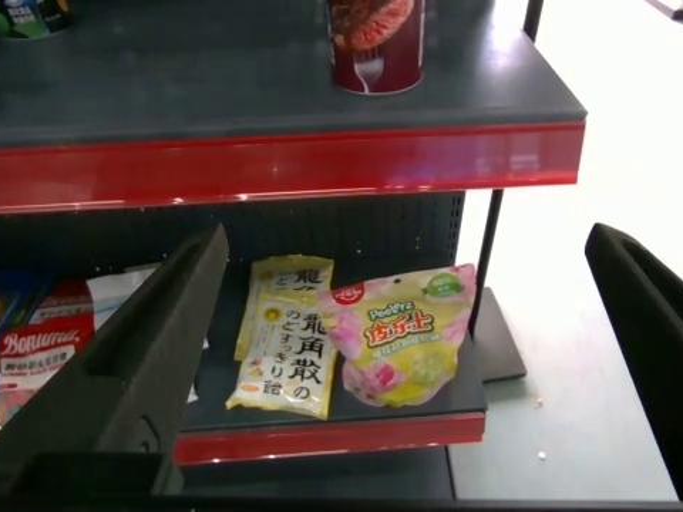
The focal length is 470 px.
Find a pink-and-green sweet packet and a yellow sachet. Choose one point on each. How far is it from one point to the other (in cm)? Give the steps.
Pink-and-green sweet packet: pixel (406, 342), depth ~ 55.8 cm
Yellow sachet: pixel (288, 342), depth ~ 66.4 cm
Gap across the image ~ 16.0 cm
Depth gap = 66.4 - 55.8 = 10.6 cm
Straight-line distance = sqrt(gap across the image**2 + depth gap**2) = sqrt(16.0**2 + 10.6**2) = 19.2 cm
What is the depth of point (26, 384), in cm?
61.2
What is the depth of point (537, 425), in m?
1.19
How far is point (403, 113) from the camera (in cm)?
30.5
